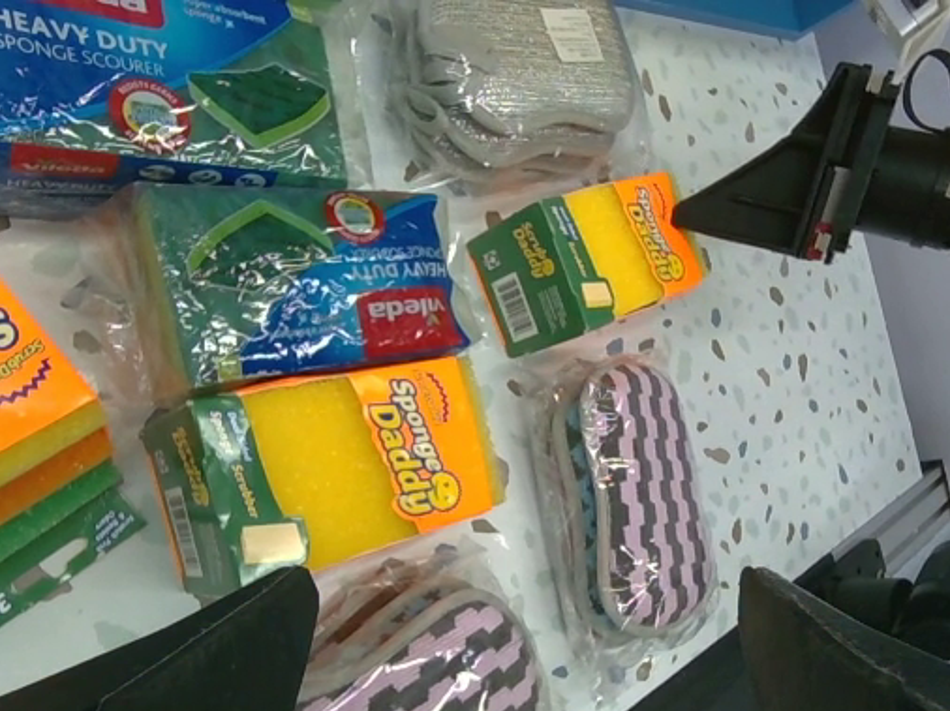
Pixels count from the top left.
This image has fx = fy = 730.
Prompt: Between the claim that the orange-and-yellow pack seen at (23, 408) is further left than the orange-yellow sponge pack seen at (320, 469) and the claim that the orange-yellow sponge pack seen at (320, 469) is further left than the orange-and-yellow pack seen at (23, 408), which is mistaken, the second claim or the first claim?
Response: the second claim

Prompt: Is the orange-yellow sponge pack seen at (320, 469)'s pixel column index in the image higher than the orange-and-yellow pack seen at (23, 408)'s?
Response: yes

